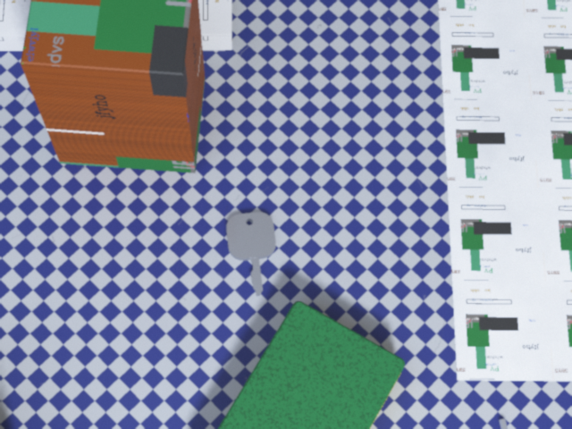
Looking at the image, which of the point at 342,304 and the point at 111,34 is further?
the point at 342,304

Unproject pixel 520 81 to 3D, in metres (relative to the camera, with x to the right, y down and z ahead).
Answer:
(0.145, -0.082, 0.723)

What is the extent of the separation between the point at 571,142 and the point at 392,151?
0.357 feet

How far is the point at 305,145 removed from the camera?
0.704 metres

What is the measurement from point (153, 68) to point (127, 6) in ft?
0.123

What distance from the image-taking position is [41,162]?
696 millimetres

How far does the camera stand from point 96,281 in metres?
0.671

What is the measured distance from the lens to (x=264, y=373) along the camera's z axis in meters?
0.627

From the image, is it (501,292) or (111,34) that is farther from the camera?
(501,292)

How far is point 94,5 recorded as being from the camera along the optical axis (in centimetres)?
58.9

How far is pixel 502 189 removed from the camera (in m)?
0.697

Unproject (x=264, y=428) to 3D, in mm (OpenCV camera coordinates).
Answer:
(-11, 113, 616)

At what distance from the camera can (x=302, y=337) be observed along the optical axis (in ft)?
2.081

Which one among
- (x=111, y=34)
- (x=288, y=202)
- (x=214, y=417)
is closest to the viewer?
(x=111, y=34)

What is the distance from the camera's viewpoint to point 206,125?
0.707 metres

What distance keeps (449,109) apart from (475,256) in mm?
95

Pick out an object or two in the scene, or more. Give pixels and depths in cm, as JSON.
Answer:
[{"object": "box", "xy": [118, 80], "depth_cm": 58.8}]

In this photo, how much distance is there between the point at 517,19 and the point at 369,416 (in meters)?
0.278
